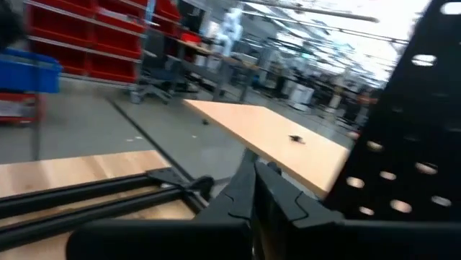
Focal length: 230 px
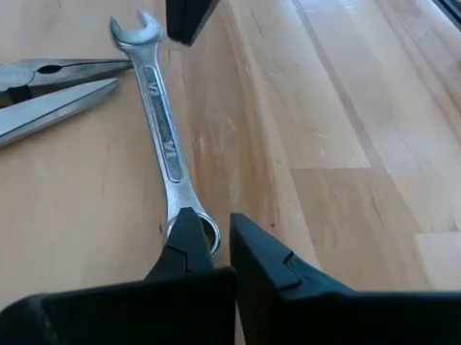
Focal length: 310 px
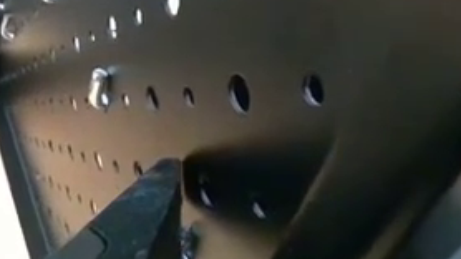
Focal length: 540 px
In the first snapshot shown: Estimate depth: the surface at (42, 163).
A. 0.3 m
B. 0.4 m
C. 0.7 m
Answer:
B
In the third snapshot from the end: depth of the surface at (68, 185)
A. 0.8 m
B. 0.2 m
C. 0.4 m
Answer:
C
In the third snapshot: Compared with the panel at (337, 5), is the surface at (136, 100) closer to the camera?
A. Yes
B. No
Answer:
B
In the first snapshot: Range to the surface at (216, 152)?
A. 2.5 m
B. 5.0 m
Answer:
A
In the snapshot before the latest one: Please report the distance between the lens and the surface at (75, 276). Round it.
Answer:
0.1 m
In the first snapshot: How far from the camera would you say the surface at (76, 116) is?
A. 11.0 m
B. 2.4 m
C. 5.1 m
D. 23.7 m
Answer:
B
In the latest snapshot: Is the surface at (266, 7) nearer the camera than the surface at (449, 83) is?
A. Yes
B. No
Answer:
B
